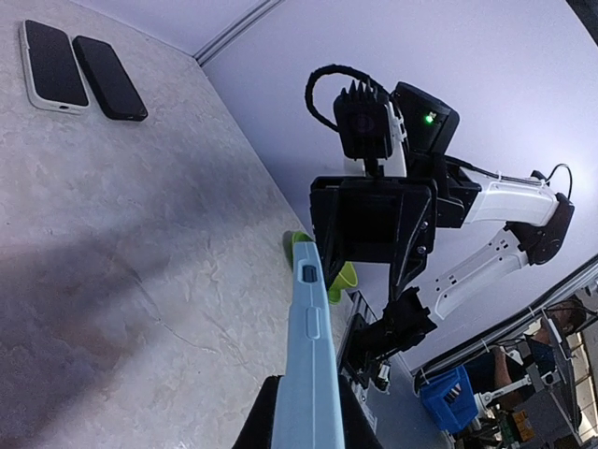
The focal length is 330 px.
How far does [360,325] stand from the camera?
0.64 m

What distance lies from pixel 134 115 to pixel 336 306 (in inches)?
18.71

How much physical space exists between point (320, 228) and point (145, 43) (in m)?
0.55

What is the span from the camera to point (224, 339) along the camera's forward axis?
30.9 cm

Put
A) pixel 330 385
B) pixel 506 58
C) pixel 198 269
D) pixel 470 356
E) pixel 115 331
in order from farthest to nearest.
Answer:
pixel 470 356 → pixel 506 58 → pixel 198 269 → pixel 115 331 → pixel 330 385

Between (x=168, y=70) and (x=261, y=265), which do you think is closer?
(x=261, y=265)

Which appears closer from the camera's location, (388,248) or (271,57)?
(388,248)

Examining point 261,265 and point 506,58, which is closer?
point 261,265

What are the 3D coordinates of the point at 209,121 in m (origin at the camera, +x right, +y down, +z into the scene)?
(-0.171, -0.197, 0.590)

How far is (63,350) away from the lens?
0.16m

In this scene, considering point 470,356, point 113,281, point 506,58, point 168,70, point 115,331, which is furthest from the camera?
point 470,356

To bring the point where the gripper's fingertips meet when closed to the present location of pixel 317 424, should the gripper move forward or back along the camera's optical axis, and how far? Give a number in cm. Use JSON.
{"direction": "back", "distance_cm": 3.4}

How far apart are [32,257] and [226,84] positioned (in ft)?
2.43

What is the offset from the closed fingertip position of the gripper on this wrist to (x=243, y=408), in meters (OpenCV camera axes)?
(-0.053, 0.118, 0.176)

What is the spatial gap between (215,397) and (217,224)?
0.23 meters

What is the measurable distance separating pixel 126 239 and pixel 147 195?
7.2 cm

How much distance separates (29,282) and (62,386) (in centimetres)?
7.1

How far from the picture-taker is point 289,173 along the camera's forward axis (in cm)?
79.4

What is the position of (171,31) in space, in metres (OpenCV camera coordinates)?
(-0.293, -0.441, 0.625)

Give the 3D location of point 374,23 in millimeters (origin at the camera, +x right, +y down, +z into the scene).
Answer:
(179, -485, 682)

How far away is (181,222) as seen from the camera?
35.7 centimetres

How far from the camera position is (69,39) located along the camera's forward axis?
0.32 metres

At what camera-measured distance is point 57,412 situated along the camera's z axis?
13.4cm

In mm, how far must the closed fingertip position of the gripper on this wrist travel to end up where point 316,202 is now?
166

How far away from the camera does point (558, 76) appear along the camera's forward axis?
57.4cm

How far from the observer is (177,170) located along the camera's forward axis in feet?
1.32

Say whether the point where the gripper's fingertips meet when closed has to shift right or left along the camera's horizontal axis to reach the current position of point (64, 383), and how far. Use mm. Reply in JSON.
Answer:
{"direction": "left", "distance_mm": 146}
